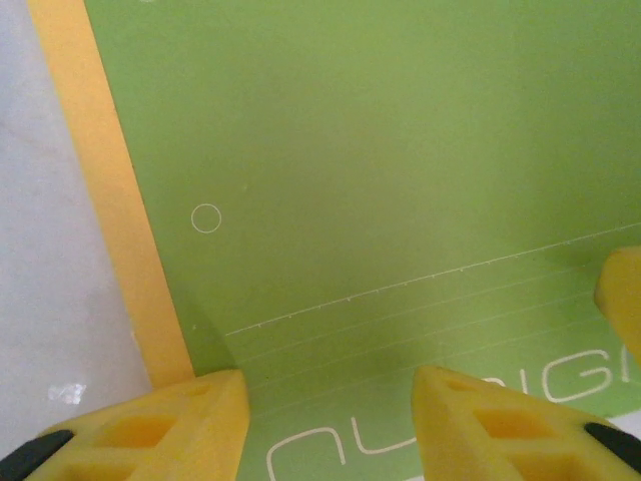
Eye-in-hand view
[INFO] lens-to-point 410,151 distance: 0.092 metres
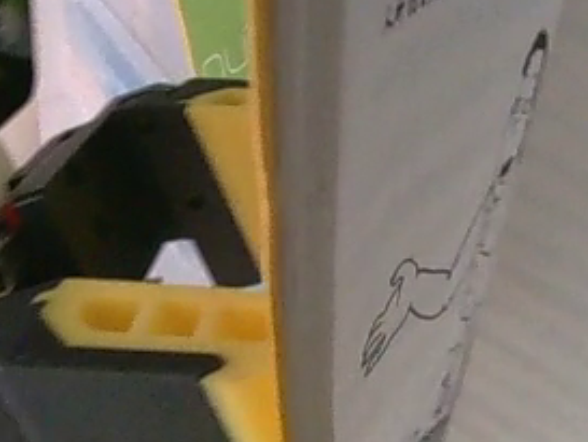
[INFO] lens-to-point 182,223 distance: 0.248 metres
